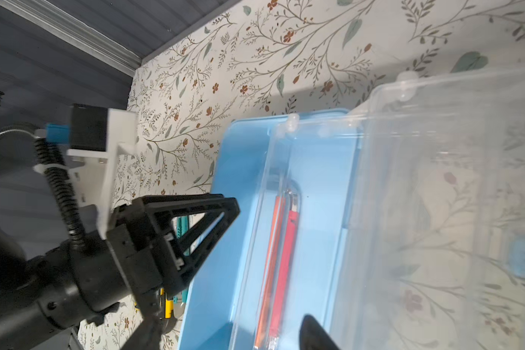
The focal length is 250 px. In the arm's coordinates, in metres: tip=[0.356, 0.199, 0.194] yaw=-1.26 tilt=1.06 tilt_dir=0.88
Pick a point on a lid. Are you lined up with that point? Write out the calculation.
Lid: at (430, 225)
Going straight down, the gripper lands at: (374, 302)
Offset right in the picture ≈ 0.053 m
Offset up in the picture ≈ 0.056 m
Picture right, in the arm's axes = (cos(yaw), sin(yaw)) = (cos(-1.26), sin(-1.26)) = (0.306, -0.952)
Picture up, in the arm's axes = (-sin(yaw), cos(yaw)) = (0.952, 0.306)
Move = offset right · picture right + offset up · picture up = 0.053 · (0.306, -0.952) + 0.056 · (0.952, 0.306) = (0.070, -0.033) m
Goal = tip + move = (0.356, 0.199) + (0.070, -0.033) = (0.426, 0.166) m
Distance to move = √(0.070² + (-0.033)²) = 0.077 m
Lined up (within 0.02 m)? 0.077 ≥ 0.02, so no
